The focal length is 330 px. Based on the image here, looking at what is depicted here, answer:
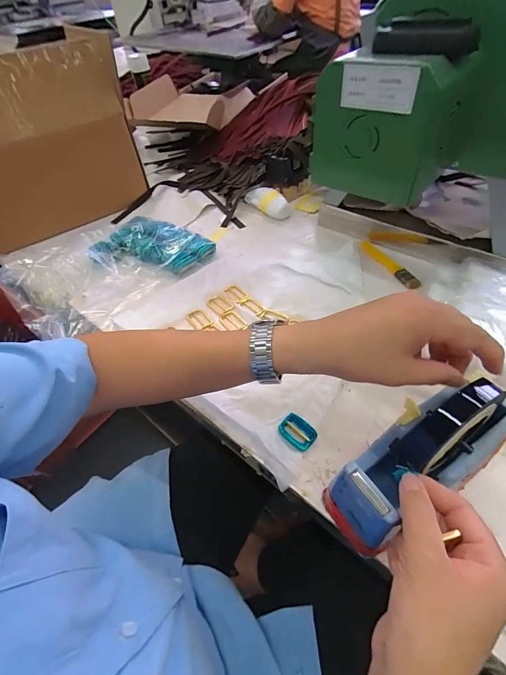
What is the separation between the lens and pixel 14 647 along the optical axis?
0.564 feet

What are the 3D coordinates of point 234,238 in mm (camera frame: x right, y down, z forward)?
(-39, -213, 709)

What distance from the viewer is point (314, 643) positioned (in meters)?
0.349

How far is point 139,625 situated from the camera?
240mm

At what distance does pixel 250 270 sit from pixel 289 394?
269 millimetres

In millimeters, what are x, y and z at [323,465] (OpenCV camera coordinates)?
(84, 151, 388)

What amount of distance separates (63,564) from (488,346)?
13.79 inches

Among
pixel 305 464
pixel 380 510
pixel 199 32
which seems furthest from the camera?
pixel 199 32

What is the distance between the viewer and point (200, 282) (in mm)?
559

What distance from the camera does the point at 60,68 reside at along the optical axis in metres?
0.676

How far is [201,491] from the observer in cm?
57.5

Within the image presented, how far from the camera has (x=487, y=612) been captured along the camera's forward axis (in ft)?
0.681

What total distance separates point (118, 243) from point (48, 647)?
0.630m

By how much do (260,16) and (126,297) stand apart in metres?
1.754

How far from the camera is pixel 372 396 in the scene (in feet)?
1.443

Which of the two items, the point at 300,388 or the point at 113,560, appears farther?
the point at 300,388

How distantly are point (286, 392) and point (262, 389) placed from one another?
33mm

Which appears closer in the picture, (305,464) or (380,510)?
(380,510)

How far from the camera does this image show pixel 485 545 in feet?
0.758

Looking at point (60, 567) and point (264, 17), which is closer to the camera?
point (60, 567)

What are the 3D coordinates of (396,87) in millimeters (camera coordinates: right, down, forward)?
(154, -268, 354)

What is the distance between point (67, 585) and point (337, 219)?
26.73 inches

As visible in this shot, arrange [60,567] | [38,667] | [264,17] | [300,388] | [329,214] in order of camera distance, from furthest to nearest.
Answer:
[264,17]
[329,214]
[300,388]
[60,567]
[38,667]
